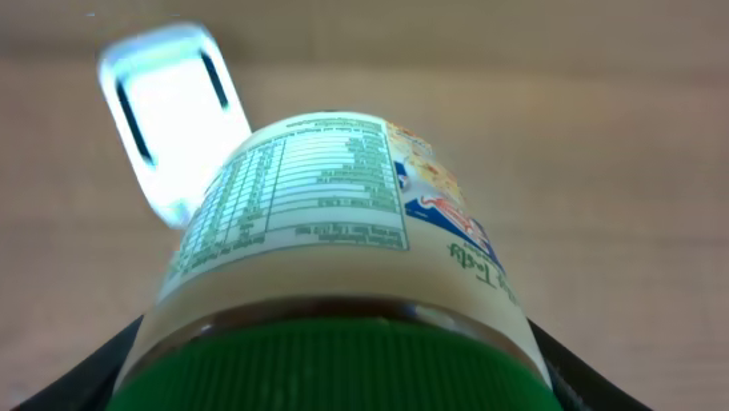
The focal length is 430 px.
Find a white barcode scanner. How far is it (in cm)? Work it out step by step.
Pixel: (168, 90)
Endpoints: (125, 145), (238, 101)
Size in pixels = sqrt((238 - 125)**2 + (145 - 101)**2) = 121 px
True size ~ 8.6 cm
Depth = focal length * true size / size in pixels = 430 * 8.6 / 121 = 30.6 cm
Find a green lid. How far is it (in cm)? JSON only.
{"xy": [304, 364], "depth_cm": 5.6}
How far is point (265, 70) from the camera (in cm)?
41.4
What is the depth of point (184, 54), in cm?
31.6
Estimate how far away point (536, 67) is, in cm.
42.4
